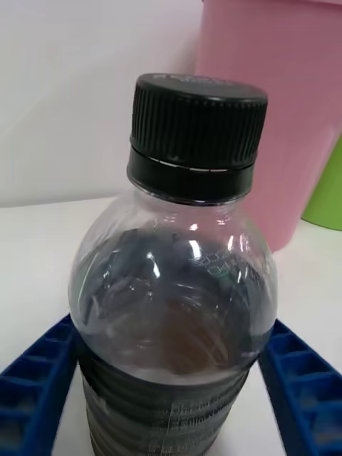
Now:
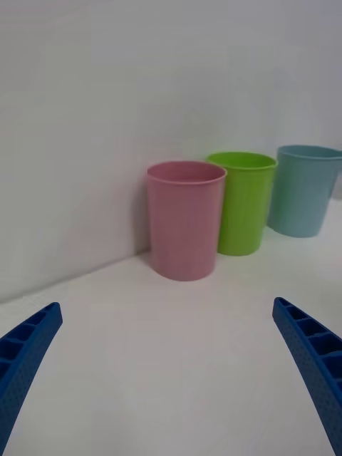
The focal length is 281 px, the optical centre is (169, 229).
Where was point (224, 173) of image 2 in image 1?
out of view
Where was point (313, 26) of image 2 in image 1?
out of view
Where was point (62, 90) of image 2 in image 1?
out of view
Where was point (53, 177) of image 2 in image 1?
out of view
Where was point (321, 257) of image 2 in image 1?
out of view
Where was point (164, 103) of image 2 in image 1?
out of view
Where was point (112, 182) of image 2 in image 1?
[129, 34]
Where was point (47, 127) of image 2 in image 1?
out of view
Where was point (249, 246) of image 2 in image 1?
out of view
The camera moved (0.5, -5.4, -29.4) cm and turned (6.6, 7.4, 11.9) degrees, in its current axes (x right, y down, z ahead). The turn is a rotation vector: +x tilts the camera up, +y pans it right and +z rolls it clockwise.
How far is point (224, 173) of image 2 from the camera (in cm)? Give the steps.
Match in image 1: out of view, so can't triangulate
Depth by eye ~ 55.7 cm
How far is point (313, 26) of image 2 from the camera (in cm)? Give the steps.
Match in image 1: out of view, so can't triangulate
Depth by eye ~ 74.6 cm
